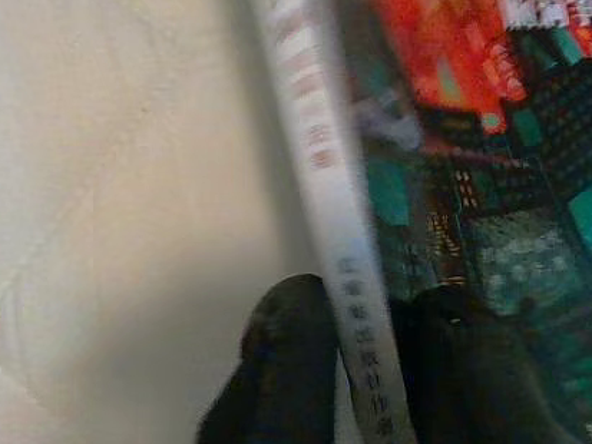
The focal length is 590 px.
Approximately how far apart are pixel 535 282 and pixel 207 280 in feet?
0.242

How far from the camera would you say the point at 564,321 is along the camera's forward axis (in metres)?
0.129

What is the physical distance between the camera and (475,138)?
0.422 feet

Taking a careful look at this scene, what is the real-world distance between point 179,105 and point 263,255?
0.135 feet

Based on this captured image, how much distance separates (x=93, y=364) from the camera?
4.89 inches

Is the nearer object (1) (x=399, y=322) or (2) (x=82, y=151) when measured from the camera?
(1) (x=399, y=322)

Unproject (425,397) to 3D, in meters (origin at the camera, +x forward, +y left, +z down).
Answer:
(0.075, -0.017, 0.023)

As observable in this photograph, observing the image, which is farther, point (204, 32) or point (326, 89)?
point (204, 32)

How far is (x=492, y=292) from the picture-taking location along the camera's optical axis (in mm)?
125

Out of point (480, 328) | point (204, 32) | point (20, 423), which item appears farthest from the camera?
point (204, 32)

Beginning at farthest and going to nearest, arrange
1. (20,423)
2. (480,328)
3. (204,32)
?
1. (204,32)
2. (20,423)
3. (480,328)

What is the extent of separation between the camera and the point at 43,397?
12.2cm

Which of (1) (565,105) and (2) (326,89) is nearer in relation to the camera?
(2) (326,89)

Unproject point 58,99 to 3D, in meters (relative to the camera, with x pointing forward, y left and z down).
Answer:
(0.139, 0.054, -0.028)

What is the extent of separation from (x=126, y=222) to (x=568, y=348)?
0.104 m

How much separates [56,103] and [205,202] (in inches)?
1.62

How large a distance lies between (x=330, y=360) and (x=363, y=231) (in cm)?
1.9

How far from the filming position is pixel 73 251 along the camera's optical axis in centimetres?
13.0

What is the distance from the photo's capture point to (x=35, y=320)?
126 mm

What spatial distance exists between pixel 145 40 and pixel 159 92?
0.045 feet

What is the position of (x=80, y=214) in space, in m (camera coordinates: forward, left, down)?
(0.132, 0.047, -0.001)

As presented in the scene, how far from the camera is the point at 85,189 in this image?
0.134m

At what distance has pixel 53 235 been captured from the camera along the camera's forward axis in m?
0.131
